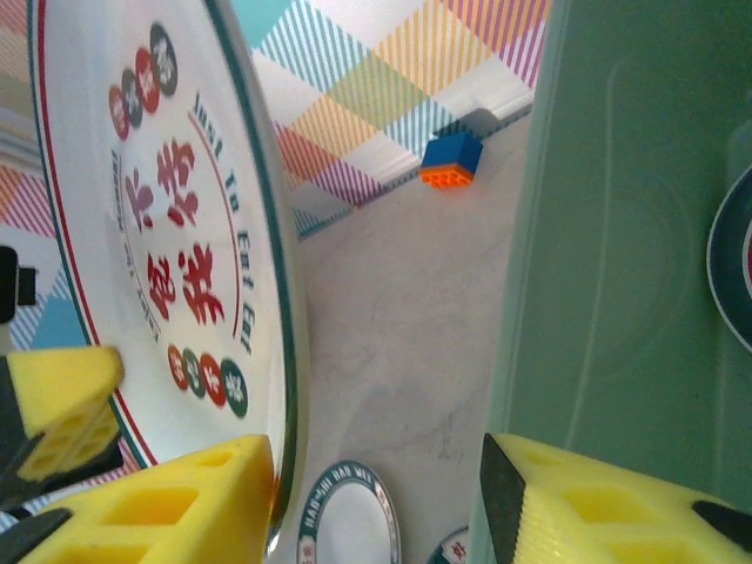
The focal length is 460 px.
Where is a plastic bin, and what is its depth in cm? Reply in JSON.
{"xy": [623, 369], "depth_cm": 23.7}
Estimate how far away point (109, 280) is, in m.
0.187
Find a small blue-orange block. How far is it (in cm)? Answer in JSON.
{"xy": [452, 153], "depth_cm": 52.8}
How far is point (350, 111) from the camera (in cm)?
55.6
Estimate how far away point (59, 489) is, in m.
0.212
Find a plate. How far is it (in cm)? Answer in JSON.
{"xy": [348, 522], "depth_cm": 51.9}
